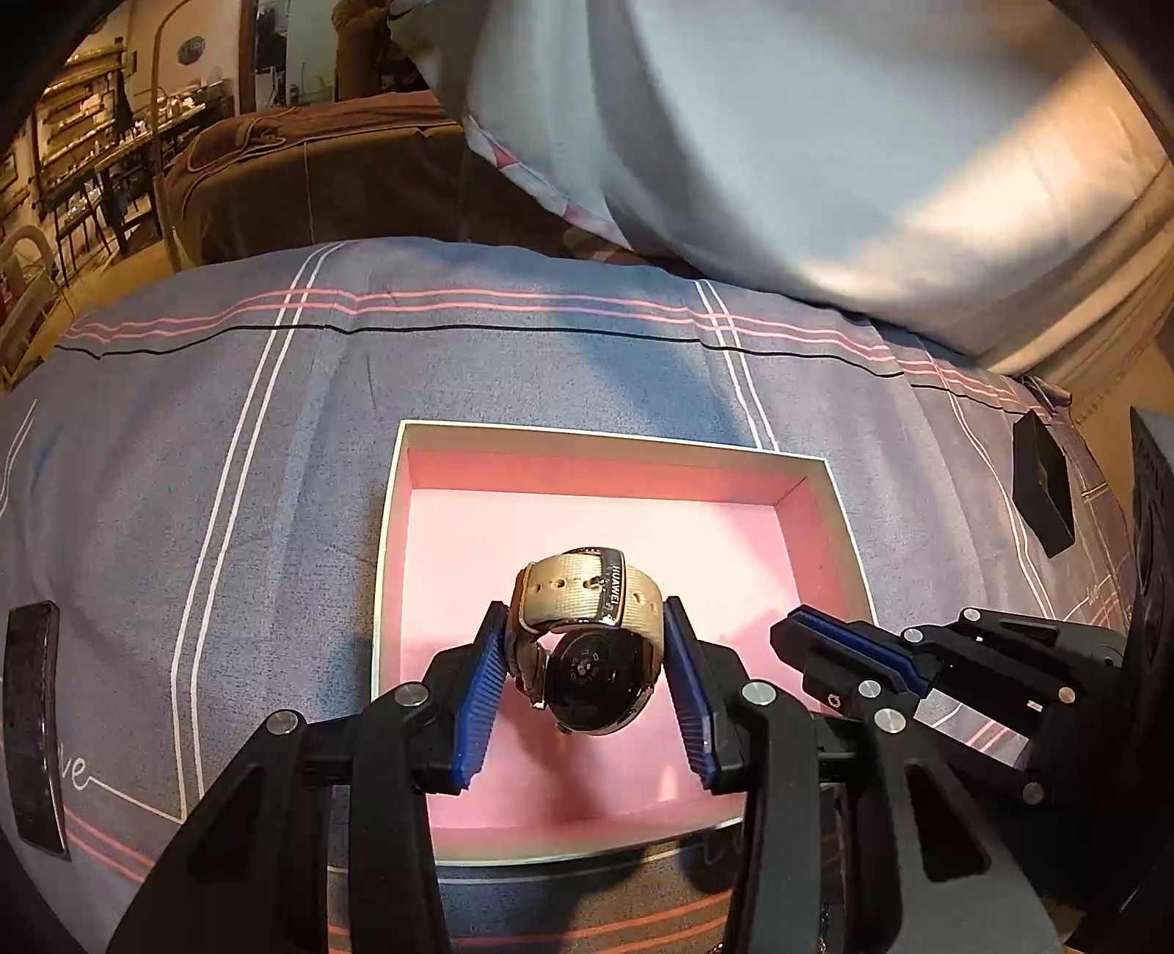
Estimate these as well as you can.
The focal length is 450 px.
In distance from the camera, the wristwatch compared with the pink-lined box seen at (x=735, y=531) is closer.
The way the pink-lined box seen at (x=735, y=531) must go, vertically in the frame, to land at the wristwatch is down.
